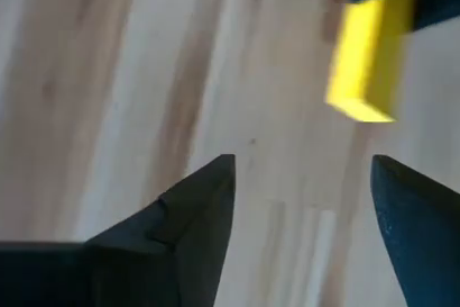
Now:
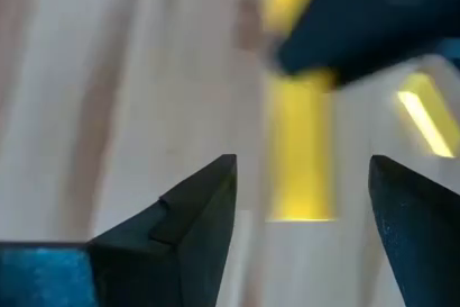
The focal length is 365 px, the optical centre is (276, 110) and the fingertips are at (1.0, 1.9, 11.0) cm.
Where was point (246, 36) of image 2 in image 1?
[327, 28]
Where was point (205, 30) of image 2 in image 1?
[286, 23]
